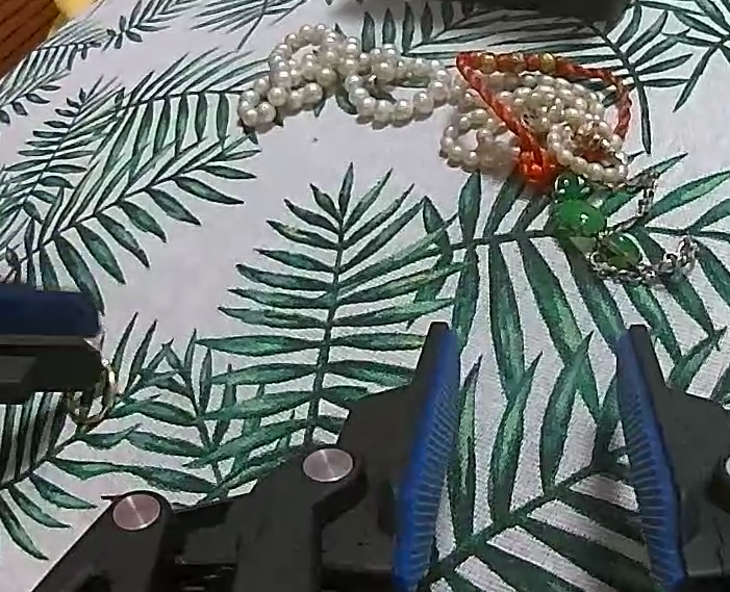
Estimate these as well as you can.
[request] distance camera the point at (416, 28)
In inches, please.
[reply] Around 10.1 inches.
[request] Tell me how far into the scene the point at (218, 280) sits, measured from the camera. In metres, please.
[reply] Around 0.201 metres.
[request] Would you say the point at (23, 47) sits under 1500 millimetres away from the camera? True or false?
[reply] True.
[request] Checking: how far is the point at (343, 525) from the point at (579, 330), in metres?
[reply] Around 0.091 metres.
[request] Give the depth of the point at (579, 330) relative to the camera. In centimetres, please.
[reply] Around 14.9 centimetres.
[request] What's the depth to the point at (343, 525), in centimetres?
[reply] Around 8.0 centimetres.
